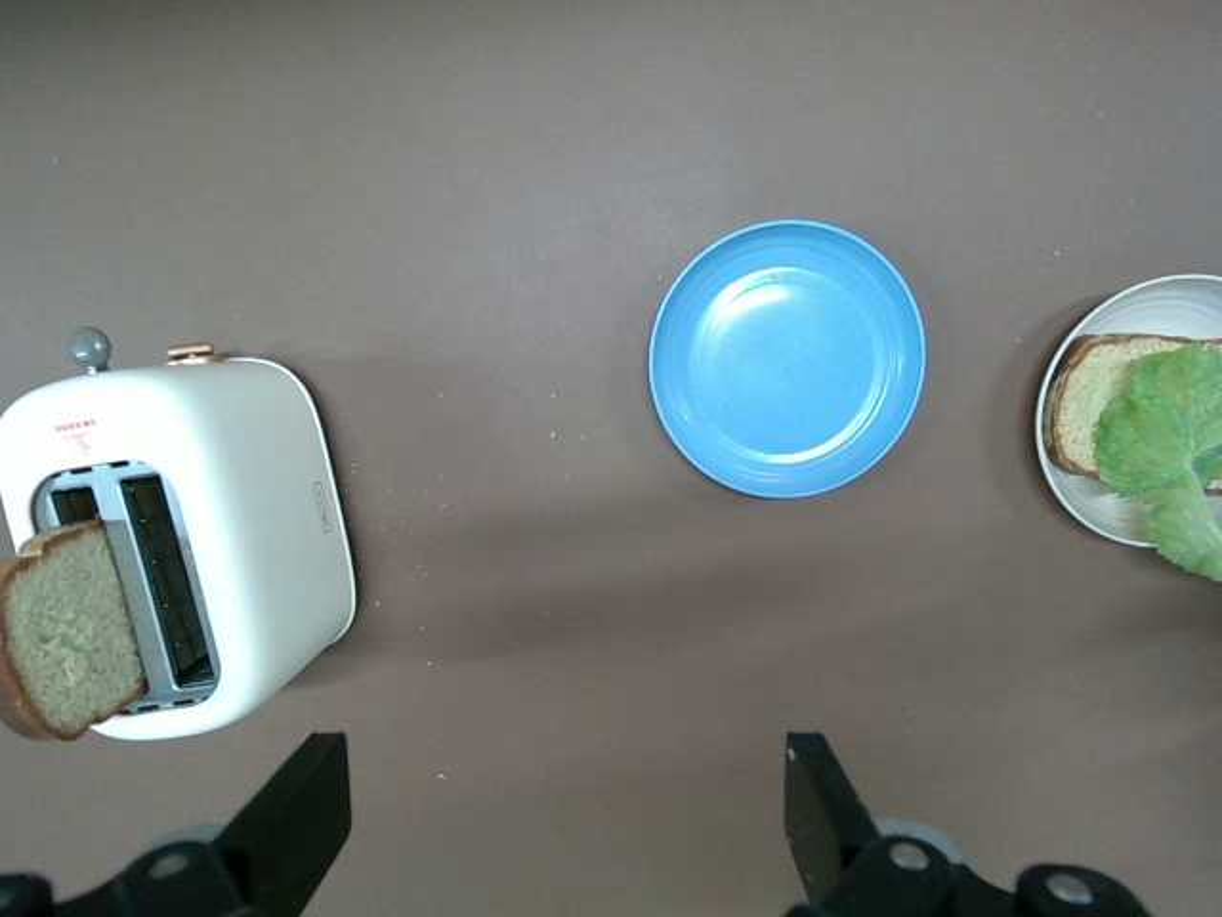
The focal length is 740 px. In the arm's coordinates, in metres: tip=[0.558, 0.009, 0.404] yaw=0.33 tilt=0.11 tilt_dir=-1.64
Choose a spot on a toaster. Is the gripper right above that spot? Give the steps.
Toaster: pixel (249, 556)
Going straight down, the gripper lands at: (627, 446)
Error right in the picture ≈ -0.220 m
Error up in the picture ≈ -0.040 m
Picture right, in the arm's axes = (cos(yaw), sin(yaw)) = (cos(0.33), sin(0.33)) = (0.946, 0.324)
Picture up, in the arm's axes = (-sin(yaw), cos(yaw)) = (-0.324, 0.946)
Move = error right * picture right + error up * picture up = -0.220 * (0.946, 0.324) + (-0.040) * (-0.324, 0.946) = (-0.195, -0.109) m
New position = tip + move = (0.558, 0.009) + (-0.195, -0.109) = (0.363, -0.100) m
Length of the move = sqrt((-0.195)^2 + (-0.109)^2) = 0.223 m
Lined up (within 0.02 m)? 0.223 >= 0.02, so no
